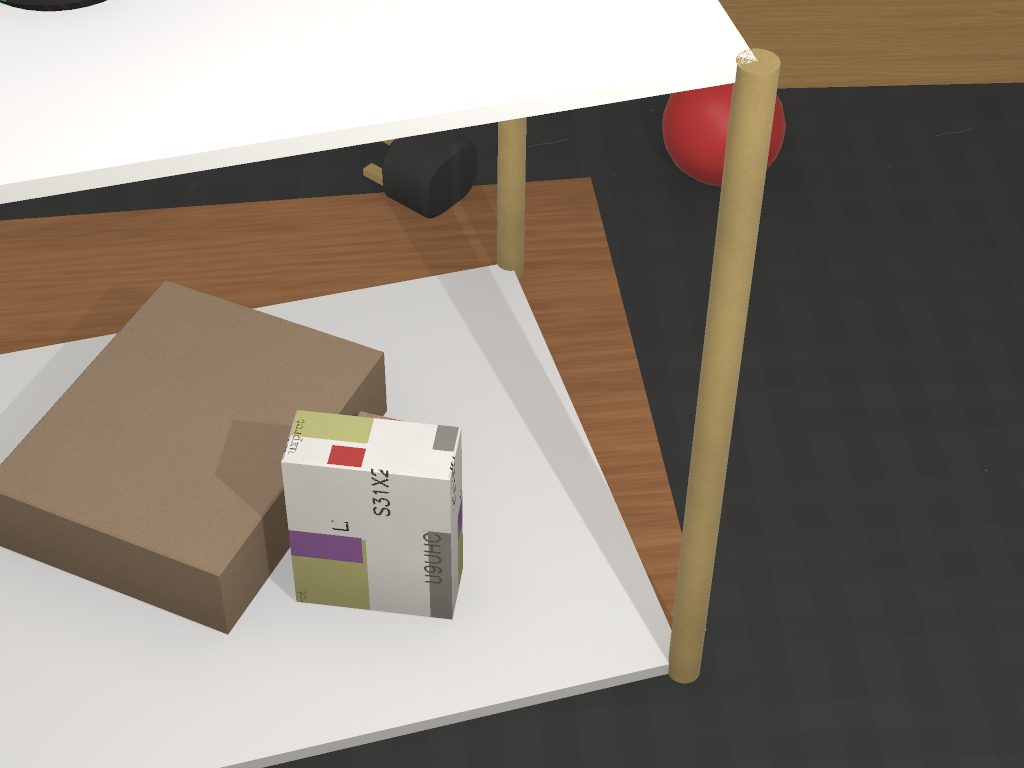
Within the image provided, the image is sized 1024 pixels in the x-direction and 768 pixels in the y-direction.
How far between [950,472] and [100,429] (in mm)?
358

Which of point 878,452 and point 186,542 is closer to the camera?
point 186,542

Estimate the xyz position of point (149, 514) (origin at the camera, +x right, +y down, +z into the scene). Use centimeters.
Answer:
(-14.0, 5.0, 73.0)

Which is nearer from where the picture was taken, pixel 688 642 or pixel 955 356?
pixel 688 642

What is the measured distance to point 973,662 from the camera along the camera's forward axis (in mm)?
738

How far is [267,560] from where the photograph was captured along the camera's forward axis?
0.75m

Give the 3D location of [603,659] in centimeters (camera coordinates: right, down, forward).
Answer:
(3.5, 10.6, 72.9)

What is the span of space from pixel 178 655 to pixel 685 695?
0.642 ft

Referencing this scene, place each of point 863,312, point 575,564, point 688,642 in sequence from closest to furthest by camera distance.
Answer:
point 688,642, point 575,564, point 863,312

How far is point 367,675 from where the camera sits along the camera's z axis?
722 mm

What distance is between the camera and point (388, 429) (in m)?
0.70

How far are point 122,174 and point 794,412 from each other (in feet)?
1.35

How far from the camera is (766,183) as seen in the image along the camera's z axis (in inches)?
37.38

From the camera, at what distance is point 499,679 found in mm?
721

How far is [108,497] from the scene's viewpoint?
2.415 feet

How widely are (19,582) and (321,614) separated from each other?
122mm

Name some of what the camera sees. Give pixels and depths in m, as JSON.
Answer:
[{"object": "box", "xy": [375, 513], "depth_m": 0.702}]

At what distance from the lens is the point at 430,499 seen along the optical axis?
0.69 metres
